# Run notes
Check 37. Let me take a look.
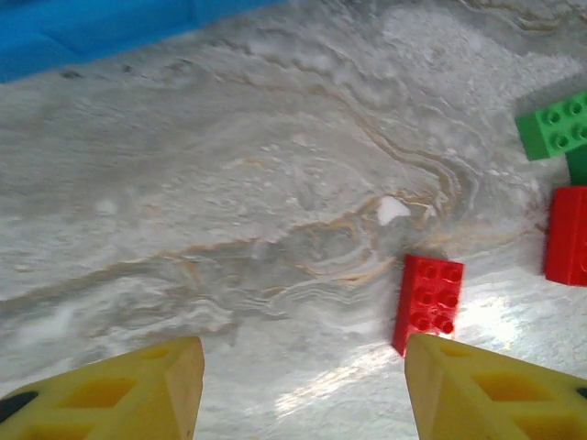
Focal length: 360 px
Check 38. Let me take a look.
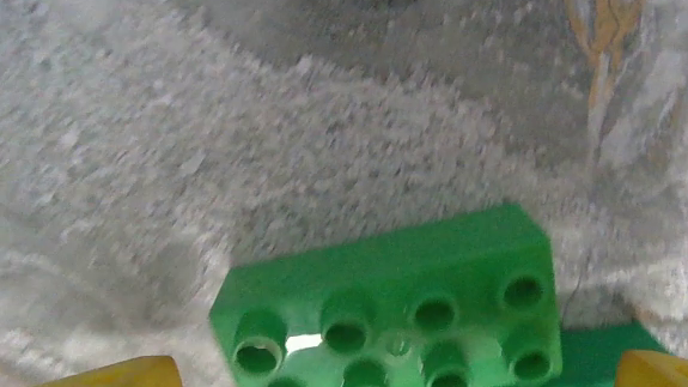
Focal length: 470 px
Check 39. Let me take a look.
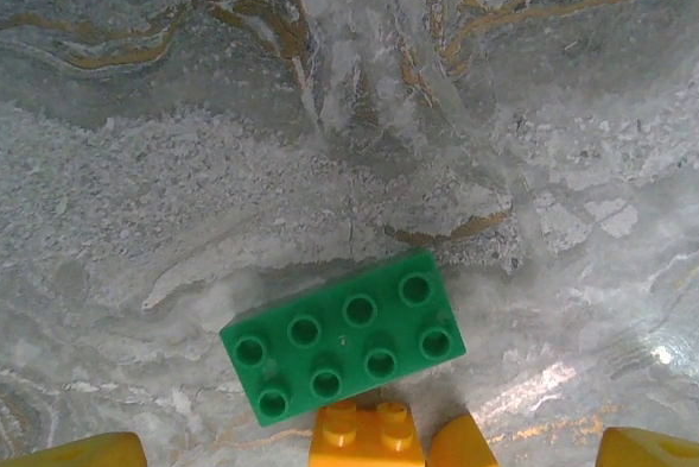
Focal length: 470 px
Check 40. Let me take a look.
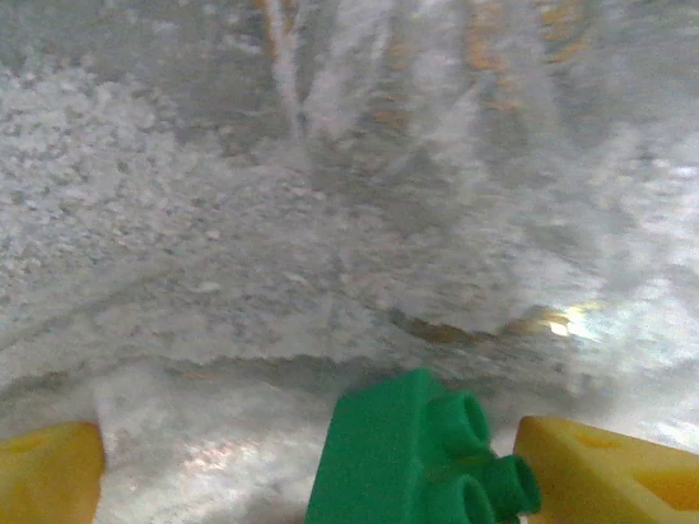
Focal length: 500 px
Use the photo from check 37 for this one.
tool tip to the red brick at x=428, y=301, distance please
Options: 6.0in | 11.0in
6.0in
